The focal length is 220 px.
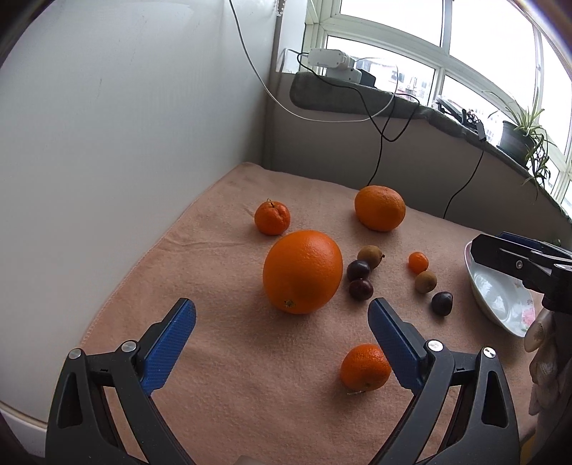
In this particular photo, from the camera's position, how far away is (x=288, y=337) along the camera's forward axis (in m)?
0.160

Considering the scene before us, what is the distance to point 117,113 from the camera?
108 millimetres

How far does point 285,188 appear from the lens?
340 millimetres

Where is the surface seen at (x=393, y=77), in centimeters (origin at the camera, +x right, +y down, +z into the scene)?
(61.5, -88.9, 85.6)

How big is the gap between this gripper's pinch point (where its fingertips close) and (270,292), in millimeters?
34

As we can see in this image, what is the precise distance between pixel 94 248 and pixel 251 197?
22.1cm

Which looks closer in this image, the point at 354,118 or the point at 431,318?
the point at 431,318

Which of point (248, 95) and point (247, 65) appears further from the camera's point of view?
point (248, 95)

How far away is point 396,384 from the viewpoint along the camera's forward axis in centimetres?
12.9

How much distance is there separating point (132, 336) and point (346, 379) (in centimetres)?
16.3

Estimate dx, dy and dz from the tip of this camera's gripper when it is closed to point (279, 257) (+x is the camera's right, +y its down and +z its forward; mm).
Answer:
(-2, -20, 33)

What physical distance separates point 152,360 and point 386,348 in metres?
0.098

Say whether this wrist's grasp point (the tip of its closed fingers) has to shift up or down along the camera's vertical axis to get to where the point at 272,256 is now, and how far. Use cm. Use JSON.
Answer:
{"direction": "up", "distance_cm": 2.0}

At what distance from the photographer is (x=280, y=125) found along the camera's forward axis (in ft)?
1.521

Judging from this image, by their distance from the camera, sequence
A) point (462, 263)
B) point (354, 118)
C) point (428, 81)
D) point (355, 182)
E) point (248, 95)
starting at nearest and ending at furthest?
point (462, 263) → point (248, 95) → point (354, 118) → point (355, 182) → point (428, 81)

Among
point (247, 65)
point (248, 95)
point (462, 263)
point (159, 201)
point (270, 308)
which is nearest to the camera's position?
point (270, 308)

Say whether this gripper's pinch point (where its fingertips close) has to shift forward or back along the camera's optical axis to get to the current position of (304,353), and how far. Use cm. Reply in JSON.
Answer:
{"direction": "forward", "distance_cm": 2.0}

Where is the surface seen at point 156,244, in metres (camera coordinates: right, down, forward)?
(-0.132, 0.007, 0.205)

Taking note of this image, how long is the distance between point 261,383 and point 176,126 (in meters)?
0.241

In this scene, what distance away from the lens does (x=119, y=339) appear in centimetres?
12.5

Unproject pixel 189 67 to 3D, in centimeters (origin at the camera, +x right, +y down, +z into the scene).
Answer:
(-9.5, -17.6, 16.1)

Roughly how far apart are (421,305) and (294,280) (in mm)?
154

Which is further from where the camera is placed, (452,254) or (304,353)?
(452,254)

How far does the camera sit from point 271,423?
0.346 ft

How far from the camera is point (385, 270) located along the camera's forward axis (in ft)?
0.755

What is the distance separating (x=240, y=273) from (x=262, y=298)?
1.39 inches

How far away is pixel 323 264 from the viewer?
157 mm
